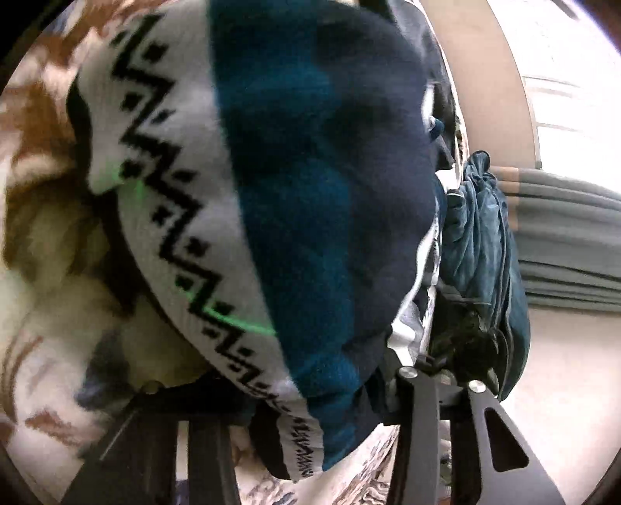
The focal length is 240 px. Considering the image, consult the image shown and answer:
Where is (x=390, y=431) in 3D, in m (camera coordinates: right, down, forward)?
(0.177, 0.383, 0.427)

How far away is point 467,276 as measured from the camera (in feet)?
1.561

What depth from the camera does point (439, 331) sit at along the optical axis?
50.6cm

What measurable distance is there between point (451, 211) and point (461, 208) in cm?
2.7

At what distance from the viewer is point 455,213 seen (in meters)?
0.467

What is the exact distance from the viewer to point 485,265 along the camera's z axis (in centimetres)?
49.2

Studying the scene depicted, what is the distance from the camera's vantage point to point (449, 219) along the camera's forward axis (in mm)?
480

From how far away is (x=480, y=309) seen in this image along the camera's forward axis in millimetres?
448

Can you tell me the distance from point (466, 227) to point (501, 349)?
1.079 feet

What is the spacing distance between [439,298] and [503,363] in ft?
0.942

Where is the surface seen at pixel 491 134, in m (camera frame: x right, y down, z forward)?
(1.156, -0.836, 1.053)

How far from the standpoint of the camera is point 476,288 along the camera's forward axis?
46.8 cm

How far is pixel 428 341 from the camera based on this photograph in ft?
1.696

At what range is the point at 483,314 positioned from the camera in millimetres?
446

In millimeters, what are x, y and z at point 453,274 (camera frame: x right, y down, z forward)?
(319, 25, 479)
